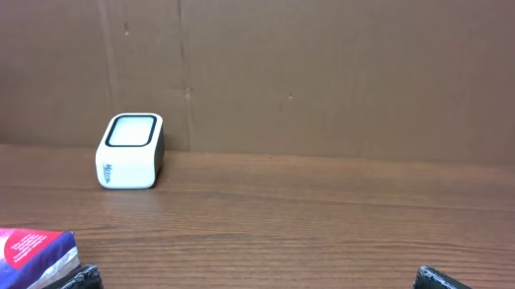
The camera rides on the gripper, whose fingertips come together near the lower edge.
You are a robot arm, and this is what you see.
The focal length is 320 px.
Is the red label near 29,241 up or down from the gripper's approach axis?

down

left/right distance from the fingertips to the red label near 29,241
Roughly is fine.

left 22 cm

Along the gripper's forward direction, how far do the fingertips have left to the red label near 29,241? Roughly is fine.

17 cm

